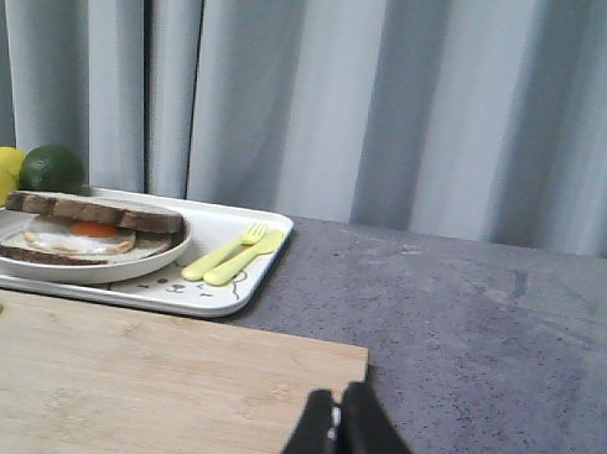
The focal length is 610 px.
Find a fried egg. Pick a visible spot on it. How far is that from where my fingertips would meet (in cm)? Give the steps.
Where the fingertips would meet: pixel (350, 432), depth: about 11.7 cm
Fried egg: pixel (53, 235), depth: about 55.9 cm
Ahead = object depth - fingertip depth = 55.9 - 11.7 = 44.2 cm
Right of the fingertips: about -25.8 cm
Down from the fingertips: about -5.9 cm
Straight-line distance = sqrt(ahead^2 + right^2 + down^2) = sqrt(44.2^2 + (-25.8)^2 + (-5.9)^2) = 51.5 cm
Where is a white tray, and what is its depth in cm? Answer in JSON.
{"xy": [160, 291], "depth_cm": 53.9}
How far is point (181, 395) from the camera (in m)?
0.379
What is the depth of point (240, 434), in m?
0.350
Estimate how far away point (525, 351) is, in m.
0.513
